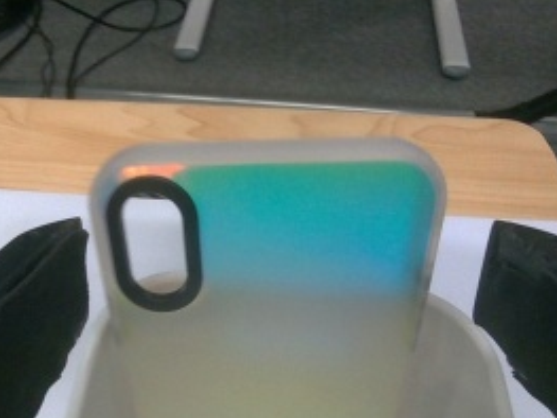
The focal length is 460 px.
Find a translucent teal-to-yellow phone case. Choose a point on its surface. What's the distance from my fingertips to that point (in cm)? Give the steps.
Where the fingertips would meet: at (270, 252), depth ≈ 11.2 cm
Translucent teal-to-yellow phone case: at (267, 351), depth ≈ 9.7 cm
Ahead = object depth - fingertip depth = 9.7 - 11.2 = -1.5 cm
Right of the fingertips ≈ -0.2 cm
Down from the fingertips ≈ 2.0 cm
Total distance = √(ahead² + right² + down²) = √((-1.5)² + (-0.2)² + 2.0²) = 2.5 cm
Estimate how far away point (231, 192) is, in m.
0.09
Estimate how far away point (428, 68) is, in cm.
128.3
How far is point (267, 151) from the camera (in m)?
0.09
